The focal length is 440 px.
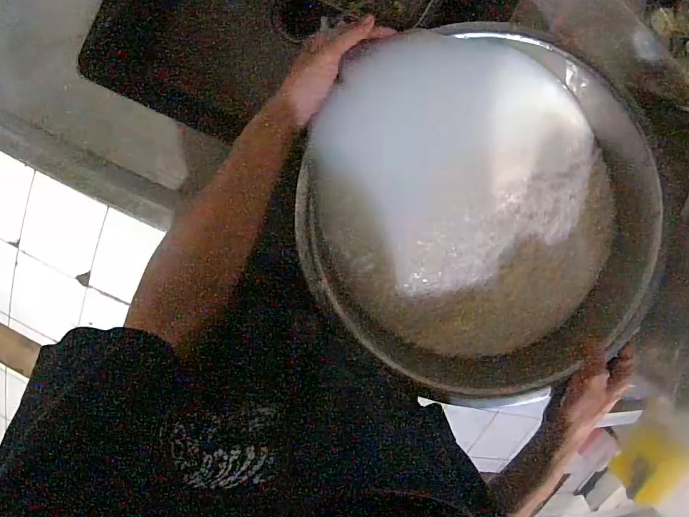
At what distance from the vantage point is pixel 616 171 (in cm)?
44.5

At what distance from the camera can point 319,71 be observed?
39.7 centimetres

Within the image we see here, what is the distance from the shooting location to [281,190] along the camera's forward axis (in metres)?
0.411

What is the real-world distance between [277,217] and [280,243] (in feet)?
0.081

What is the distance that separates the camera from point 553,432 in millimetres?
365

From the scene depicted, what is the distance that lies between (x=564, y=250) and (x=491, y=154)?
0.141 m

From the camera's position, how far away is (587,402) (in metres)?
0.349

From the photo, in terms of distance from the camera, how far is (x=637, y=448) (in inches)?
73.05

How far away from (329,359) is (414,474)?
135 millimetres

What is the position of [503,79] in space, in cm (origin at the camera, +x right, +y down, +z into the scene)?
(16.8, -18.6, 41.2)

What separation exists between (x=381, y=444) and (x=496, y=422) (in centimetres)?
184.7

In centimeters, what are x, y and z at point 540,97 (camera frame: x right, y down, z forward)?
(21.3, -17.1, 42.1)

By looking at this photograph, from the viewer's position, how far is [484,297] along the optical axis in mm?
473

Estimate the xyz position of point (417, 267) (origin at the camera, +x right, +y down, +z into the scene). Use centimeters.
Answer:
(7.8, 1.1, 46.6)

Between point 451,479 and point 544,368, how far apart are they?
0.197 metres

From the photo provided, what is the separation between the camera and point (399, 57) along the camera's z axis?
1.320ft

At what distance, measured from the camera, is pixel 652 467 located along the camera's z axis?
1865 millimetres
